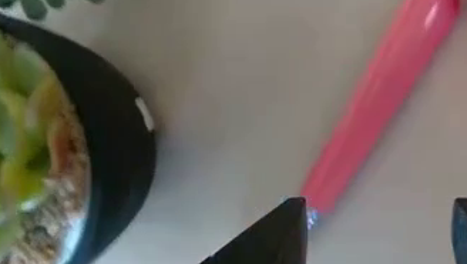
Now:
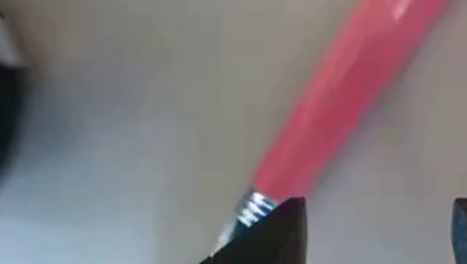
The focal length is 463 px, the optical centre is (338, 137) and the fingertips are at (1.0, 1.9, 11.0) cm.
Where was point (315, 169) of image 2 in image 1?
[336, 193]
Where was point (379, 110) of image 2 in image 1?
[380, 152]
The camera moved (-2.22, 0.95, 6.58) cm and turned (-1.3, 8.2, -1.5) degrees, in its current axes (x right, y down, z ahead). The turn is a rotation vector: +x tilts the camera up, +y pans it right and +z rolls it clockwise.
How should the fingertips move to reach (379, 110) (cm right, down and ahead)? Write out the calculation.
Same point in image 1: (380, 152)
Lens distortion: small
With the camera's turn undone = (380, 152) rotated by (1.3, -8.2, 1.5) degrees = (313, 142)
Parallax in x = 313 - 379 = -66 px
Pixels from centre = 313 - 338 = -25 px
Depth = (focal length * move right - pixels from centre * move ahead) / parallax = (463 * (-2.22) - (-25) * 6.58) / (-66) = (-1027.86 - (-164.5)) / (-66) = -863.36 / (-66) = 13.1 cm
Right of the camera = (x - centre x) * depth / focal length = (379 - 338) * 13.1 / 463 = 1.2 cm
Down from the camera = (y - centre y) * depth / focal length = (110 - 137) * 13.1 / 463 = -0.8 cm
From the fingertips = (right, down, depth) - fingertips = (1.2, -0.8, 13.1) - (1.0, 1.9, 11.0) = (0.2, -2.7, 2.1) cm
Between the fingers? no
